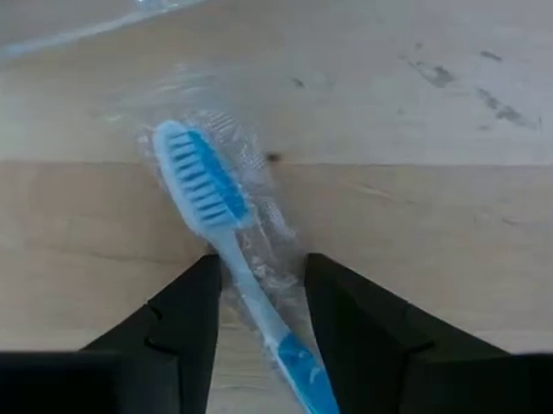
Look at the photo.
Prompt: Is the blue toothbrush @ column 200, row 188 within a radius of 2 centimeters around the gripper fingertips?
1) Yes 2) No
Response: 2

